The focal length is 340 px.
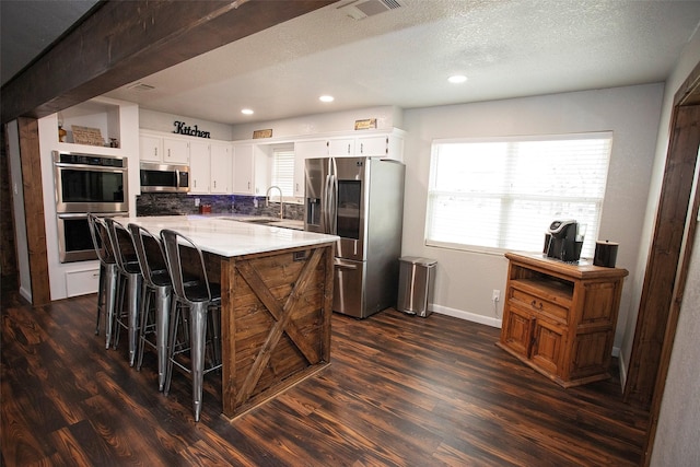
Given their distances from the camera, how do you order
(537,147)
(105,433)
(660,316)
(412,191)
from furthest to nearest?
(412,191) > (537,147) > (660,316) > (105,433)

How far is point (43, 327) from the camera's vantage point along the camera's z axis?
327 cm

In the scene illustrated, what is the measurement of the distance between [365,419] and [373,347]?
104cm

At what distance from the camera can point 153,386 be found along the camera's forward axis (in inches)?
95.0

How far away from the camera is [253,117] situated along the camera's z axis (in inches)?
207

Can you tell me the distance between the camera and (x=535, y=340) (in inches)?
117

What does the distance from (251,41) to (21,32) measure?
5.28 ft

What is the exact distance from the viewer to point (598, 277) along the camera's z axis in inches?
103

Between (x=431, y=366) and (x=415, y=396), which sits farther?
(x=431, y=366)

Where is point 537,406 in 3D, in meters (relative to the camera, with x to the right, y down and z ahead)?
(1.31, 1.21, 2.37)

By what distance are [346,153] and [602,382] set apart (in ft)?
11.5

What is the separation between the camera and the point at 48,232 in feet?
12.9

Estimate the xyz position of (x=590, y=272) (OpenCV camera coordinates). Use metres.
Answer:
(1.82, 0.30, 2.58)

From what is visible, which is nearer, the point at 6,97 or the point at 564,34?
the point at 564,34

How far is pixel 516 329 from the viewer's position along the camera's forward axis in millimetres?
3164

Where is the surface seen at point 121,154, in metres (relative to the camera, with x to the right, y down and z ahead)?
(-2.95, -1.02, 4.39)

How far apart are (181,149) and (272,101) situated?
1995mm

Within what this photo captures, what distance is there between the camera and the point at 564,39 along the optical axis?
2.22 m

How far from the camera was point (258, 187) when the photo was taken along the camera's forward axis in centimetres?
566

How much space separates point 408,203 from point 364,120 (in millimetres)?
1196

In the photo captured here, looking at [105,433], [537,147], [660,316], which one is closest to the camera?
[105,433]

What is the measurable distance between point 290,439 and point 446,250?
110 inches

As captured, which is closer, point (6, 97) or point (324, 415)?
point (324, 415)
